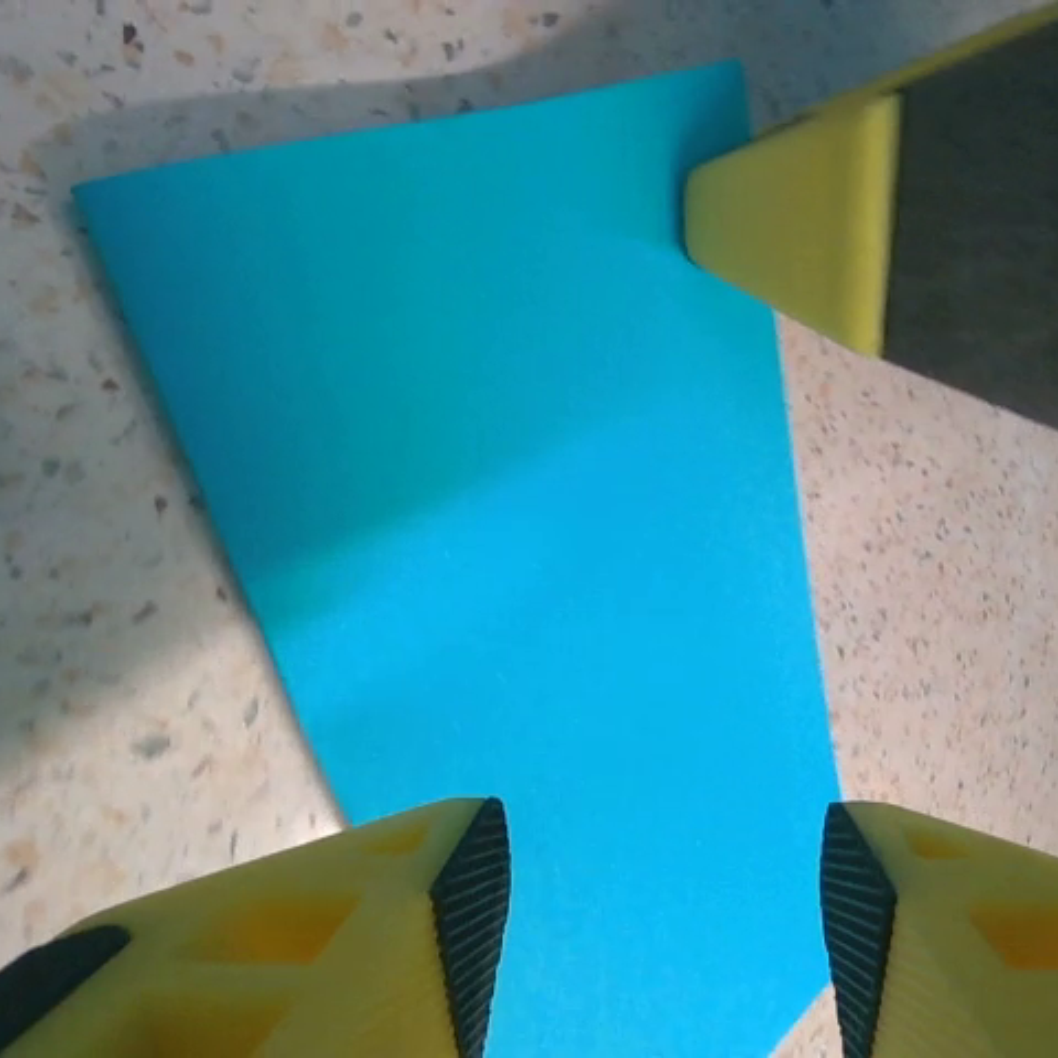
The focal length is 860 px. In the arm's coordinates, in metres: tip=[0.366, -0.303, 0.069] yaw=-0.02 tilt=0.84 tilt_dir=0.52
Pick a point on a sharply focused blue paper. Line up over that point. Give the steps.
Sharply focused blue paper: pixel (483, 430)
Where the gripper would land: (414, 722)
Offset right in the picture ≈ 0.012 m
Offset up in the picture ≈ 0.045 m
Picture right, in the arm's axes = (cos(yaw), sin(yaw)) = (cos(-0.02), sin(-0.02)) = (1.000, -0.020)
Picture up, in the arm's axes = (-sin(yaw), cos(yaw)) = (0.020, 1.000)
Move = offset right × picture right + offset up × picture up = 0.012 × (1.000, -0.020) + 0.045 × (0.020, 1.000) = (0.013, 0.045) m
Target = tip + move = (0.366, -0.303) + (0.013, 0.045) = (0.379, -0.258) m
Length of the move = √(0.013² + 0.045²) = 0.047 m
Lined up already (within 0.02 m)? 0.047 ≥ 0.02, so no
